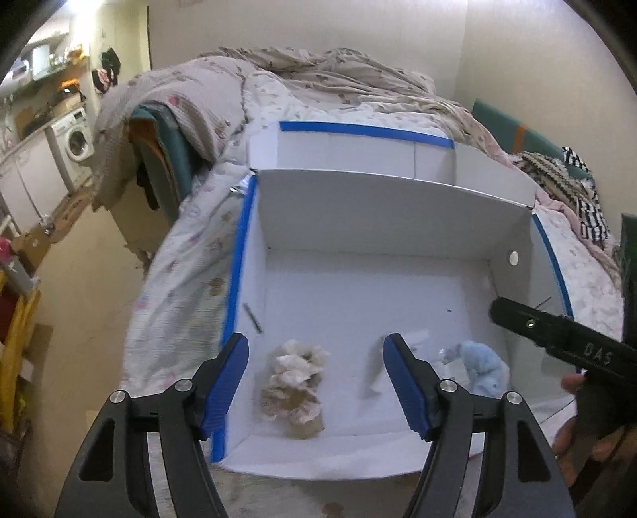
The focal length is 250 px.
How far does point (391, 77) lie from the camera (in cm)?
97.2

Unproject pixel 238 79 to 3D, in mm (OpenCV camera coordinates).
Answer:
(-305, -753, 712)

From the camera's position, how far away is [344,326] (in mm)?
262

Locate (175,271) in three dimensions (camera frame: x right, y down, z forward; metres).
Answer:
(-0.195, 0.001, 0.301)

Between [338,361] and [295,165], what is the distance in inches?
12.73

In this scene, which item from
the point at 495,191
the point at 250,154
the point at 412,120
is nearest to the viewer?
the point at 250,154

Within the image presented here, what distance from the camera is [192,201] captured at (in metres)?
0.39

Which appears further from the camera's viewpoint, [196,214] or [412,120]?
[412,120]

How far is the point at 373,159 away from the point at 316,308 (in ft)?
0.95

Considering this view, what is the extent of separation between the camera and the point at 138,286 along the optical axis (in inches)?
33.72

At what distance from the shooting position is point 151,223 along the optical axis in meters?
0.72

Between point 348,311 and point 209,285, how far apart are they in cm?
18.2

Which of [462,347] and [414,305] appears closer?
[462,347]

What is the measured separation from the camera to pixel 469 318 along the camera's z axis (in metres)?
0.27

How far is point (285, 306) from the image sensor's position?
0.27 metres

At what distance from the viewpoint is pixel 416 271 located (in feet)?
0.98

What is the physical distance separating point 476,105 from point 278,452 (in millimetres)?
1778

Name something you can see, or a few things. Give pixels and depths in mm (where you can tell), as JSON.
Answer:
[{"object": "washing machine", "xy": [78, 135]}, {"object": "rumpled quilt", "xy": [318, 80], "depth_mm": 1025}, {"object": "white cardboard box", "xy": [378, 222], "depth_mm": 258}]
